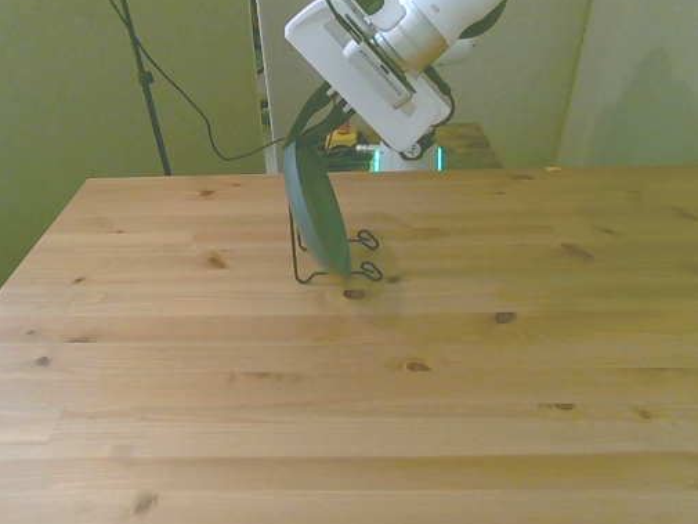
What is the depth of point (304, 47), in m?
0.602
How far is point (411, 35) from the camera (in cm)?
56.4
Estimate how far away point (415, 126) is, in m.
0.634
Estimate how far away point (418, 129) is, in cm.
63.5
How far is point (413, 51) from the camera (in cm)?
57.4
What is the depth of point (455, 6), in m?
0.553
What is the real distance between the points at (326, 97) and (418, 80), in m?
0.106
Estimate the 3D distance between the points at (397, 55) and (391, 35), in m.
0.022
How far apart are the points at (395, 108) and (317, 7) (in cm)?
14.2
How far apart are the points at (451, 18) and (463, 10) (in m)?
0.014
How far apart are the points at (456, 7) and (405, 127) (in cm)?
14.3
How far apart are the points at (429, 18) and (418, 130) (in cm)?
13.0
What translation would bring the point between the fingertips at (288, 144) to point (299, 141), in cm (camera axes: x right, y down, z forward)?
1.5, -0.2, -1.4
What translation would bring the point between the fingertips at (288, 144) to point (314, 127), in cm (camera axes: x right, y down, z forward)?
3.3, -1.7, -2.3
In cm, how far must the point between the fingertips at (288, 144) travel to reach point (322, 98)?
7.6
